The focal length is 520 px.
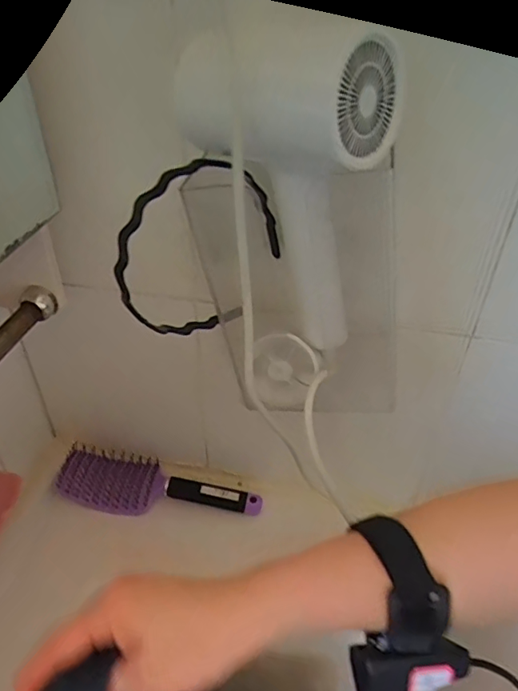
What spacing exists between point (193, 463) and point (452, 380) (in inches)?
13.00

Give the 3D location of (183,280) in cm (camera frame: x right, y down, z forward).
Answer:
(-7.0, -6.0, 48.1)

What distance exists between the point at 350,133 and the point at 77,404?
0.48m

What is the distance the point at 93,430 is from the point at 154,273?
0.856 feet

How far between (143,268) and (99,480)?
27.9 cm

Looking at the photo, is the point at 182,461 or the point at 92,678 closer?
the point at 92,678

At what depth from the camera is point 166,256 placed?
468 mm

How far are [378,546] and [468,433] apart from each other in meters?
0.28

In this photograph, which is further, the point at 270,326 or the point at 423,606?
the point at 270,326

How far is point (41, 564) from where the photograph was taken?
0.61 metres

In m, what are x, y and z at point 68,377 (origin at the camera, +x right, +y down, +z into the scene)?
(-0.226, 0.038, 0.616)

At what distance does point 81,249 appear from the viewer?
1.630ft

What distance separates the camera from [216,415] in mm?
610

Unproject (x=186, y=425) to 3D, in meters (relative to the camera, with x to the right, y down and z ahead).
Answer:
(-0.088, 0.098, 0.632)

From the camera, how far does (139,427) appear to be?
2.122 ft

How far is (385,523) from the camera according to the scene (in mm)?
337

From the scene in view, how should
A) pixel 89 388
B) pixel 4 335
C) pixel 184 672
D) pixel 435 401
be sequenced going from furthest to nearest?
pixel 89 388 > pixel 435 401 > pixel 4 335 > pixel 184 672

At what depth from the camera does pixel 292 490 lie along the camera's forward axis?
63.7 cm

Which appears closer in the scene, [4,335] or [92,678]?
[92,678]

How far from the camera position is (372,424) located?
581 millimetres

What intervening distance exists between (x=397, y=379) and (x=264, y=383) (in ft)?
0.58

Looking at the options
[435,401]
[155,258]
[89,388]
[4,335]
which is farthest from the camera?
[89,388]

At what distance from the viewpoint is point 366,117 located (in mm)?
280
